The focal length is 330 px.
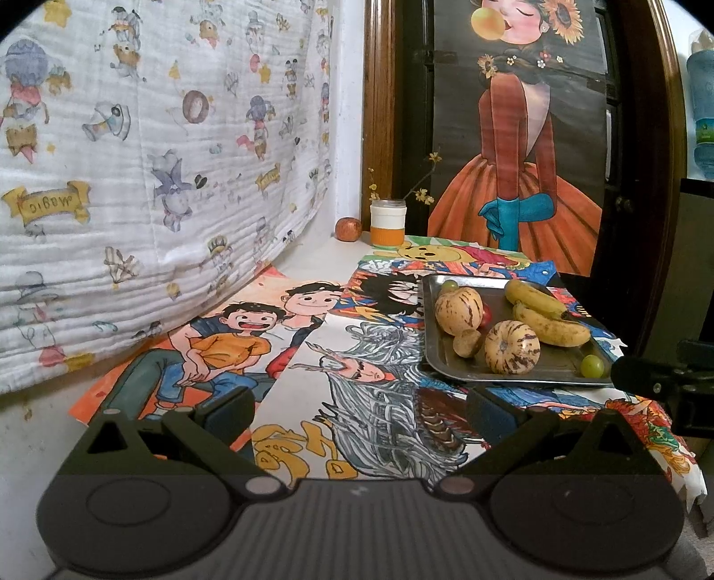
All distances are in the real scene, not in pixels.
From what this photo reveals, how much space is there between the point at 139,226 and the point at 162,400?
142 mm

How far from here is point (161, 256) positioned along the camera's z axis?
25.1cm

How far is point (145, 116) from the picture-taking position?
196mm

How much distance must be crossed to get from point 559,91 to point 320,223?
2.934 ft

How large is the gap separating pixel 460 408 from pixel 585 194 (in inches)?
40.27

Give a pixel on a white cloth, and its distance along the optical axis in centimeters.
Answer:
[147,147], 21.1 centimeters

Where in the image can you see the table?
(313, 250)

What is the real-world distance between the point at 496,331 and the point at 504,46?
1038mm

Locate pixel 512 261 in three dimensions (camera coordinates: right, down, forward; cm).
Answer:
(35.8, -11.2, 70.8)

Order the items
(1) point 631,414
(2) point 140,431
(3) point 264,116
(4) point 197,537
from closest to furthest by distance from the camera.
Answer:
(4) point 197,537
(2) point 140,431
(1) point 631,414
(3) point 264,116

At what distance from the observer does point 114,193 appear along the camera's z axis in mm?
191

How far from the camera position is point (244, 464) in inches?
2.56

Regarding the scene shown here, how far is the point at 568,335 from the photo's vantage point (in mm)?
311

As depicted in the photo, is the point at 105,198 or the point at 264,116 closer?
the point at 105,198

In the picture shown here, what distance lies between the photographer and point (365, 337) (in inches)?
13.02

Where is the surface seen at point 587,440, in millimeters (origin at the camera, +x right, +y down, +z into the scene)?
(58, 34, 65)

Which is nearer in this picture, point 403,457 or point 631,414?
point 403,457

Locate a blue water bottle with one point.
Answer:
(703, 103)

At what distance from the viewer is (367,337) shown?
33.1cm

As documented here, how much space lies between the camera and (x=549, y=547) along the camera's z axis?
36 mm
